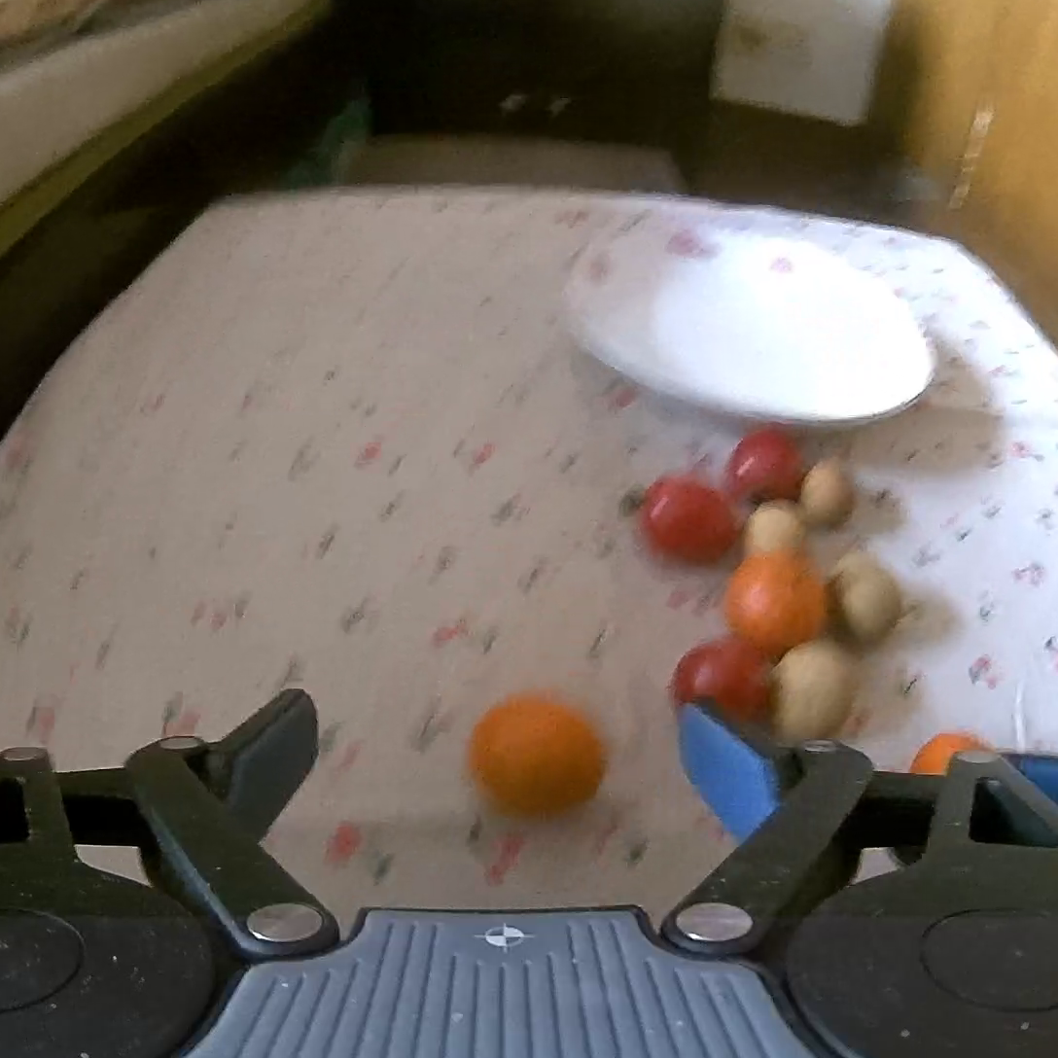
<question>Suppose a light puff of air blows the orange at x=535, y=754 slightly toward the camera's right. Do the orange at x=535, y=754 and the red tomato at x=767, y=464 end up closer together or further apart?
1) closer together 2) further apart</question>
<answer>1</answer>
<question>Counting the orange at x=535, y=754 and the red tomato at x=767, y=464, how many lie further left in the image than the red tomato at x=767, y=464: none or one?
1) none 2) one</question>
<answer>2</answer>
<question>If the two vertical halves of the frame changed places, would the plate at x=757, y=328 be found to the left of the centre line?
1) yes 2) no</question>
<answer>1</answer>
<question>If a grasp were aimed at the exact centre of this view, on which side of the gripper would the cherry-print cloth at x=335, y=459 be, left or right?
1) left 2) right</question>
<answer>1</answer>
